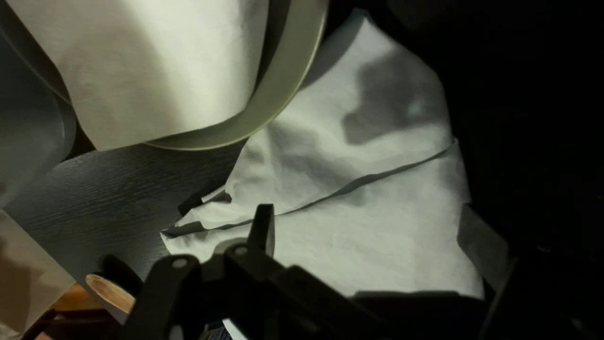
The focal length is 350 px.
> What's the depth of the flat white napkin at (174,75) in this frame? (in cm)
About 16.2 cm
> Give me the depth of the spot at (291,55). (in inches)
About 6.2 in
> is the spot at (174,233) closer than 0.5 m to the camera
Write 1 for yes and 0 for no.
1
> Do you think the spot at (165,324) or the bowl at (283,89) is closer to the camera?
The spot at (165,324)
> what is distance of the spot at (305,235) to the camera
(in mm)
About 256 mm
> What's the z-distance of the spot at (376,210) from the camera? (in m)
About 0.231 m
